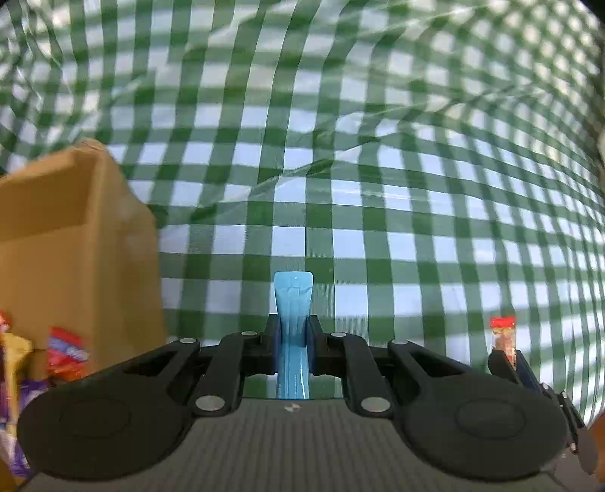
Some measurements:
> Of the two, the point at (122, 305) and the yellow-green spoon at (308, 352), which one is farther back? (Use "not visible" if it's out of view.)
not visible
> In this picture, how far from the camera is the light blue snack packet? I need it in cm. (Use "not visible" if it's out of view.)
14.9 cm
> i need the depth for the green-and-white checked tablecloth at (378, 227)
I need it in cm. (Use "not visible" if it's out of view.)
28.7 cm
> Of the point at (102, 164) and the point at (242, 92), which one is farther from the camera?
The point at (242, 92)
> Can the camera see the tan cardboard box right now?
Yes
